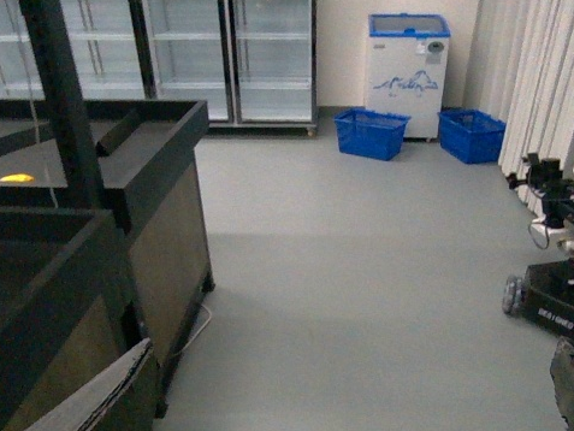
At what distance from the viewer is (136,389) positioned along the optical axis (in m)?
0.091

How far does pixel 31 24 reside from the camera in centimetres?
80.9

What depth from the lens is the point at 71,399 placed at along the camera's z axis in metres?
0.076

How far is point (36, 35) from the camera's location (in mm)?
815

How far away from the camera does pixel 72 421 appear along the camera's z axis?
7.4cm

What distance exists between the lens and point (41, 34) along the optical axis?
0.814 metres
